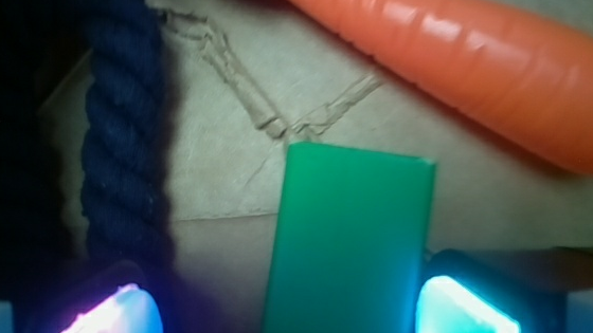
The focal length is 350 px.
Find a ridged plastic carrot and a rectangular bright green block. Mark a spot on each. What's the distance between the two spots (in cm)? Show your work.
Ridged plastic carrot: at (544, 85), depth ≈ 6.8 cm
Rectangular bright green block: at (354, 204), depth ≈ 6.7 cm
Gap in the image plane ≈ 4.7 cm
Depth gap = 6.8 − 6.7 = 0.1 cm
Straight-line distance = √(gap in the image plane² + depth gap²) = √(4.7² + 0.1²) = 4.7 cm
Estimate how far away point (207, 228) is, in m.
0.090
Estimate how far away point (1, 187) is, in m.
0.079
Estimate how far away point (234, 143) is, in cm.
9.2
